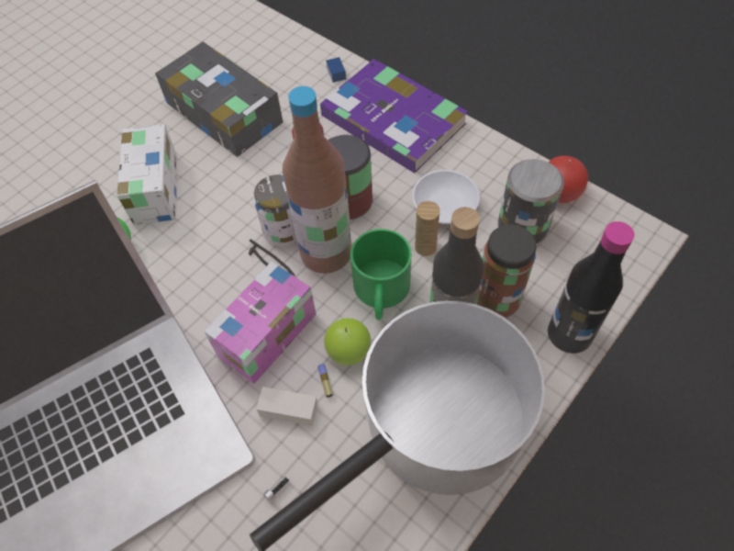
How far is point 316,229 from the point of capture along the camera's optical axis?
86.7cm

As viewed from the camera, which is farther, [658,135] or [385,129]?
[658,135]

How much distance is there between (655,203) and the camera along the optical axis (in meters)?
1.753

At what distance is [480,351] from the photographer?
87.2 cm

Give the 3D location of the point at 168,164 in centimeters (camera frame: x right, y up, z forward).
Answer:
(-29.8, 16.6, 101.3)

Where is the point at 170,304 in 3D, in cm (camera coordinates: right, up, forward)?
(-27.5, -4.0, 94.1)

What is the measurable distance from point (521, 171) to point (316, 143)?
0.296m

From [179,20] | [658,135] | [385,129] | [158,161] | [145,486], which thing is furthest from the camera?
[658,135]

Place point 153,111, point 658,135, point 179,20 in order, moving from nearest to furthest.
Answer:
point 153,111 < point 179,20 < point 658,135

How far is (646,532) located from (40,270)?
3.927ft

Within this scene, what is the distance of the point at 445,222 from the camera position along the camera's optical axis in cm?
96.7

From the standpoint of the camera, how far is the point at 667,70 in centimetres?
200.7

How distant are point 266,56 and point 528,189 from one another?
574 millimetres

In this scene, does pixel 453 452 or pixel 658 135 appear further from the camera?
pixel 658 135

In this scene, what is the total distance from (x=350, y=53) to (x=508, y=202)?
1.525 feet

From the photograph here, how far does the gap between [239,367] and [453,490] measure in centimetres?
30.3

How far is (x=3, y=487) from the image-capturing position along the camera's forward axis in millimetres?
803

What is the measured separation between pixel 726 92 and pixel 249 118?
154.9 cm

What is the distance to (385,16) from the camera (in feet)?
7.143

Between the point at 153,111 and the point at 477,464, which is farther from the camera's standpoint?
the point at 153,111

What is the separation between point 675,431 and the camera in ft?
4.719

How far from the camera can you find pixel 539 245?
97.2 centimetres

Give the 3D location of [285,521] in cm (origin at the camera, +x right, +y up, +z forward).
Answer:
(-7.8, -23.6, 65.0)
